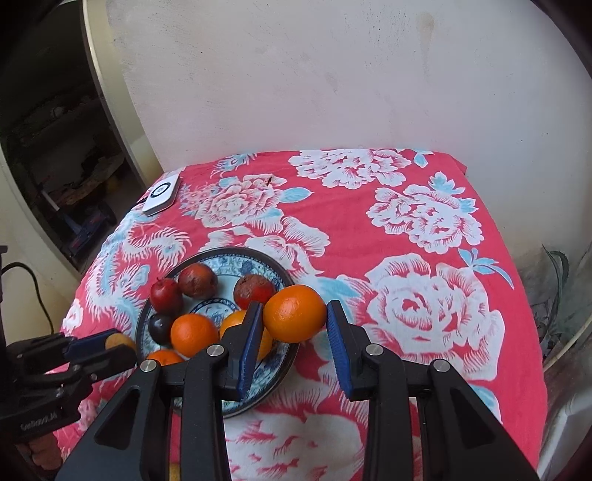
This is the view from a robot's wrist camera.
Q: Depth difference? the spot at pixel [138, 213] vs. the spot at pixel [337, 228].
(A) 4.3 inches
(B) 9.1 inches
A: A
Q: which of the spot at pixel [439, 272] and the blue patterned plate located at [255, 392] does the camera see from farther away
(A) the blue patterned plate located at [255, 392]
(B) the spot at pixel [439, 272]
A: B
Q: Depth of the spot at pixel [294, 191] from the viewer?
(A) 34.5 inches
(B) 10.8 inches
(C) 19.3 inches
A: B
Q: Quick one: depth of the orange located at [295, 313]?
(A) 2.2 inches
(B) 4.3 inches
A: B
